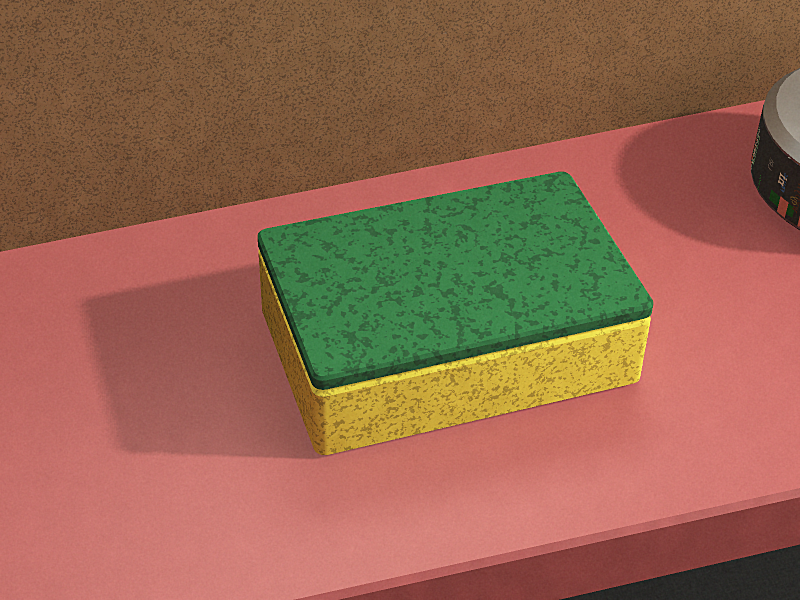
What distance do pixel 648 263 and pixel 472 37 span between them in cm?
10.6

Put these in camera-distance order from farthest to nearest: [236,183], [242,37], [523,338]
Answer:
[236,183], [242,37], [523,338]

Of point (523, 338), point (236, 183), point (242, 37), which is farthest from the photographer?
point (236, 183)

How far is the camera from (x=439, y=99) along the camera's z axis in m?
0.56

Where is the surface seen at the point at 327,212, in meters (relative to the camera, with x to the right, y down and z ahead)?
(-0.027, -0.033, 0.562)

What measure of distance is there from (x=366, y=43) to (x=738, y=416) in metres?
0.19

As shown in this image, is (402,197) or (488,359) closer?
(488,359)

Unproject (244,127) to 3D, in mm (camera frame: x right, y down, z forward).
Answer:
(-57, -63, 542)

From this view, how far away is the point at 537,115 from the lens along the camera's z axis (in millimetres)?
585

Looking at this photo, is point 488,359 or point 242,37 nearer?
point 488,359

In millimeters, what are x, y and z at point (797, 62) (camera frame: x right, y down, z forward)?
(164, -98, 613)

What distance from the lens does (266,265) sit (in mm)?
490

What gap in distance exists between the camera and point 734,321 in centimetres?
52.3

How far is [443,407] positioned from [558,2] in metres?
0.17

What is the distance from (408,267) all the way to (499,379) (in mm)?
48

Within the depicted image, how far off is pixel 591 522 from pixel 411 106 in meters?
0.18

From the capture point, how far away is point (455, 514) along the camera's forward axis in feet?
1.50

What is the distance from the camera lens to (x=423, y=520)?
0.46 meters

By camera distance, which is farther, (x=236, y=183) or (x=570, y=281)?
(x=236, y=183)

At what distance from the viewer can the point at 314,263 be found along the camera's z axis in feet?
1.59

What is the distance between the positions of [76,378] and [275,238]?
0.268 ft

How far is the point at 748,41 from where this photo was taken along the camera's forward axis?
596mm

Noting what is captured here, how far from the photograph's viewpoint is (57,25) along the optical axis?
49.0 centimetres
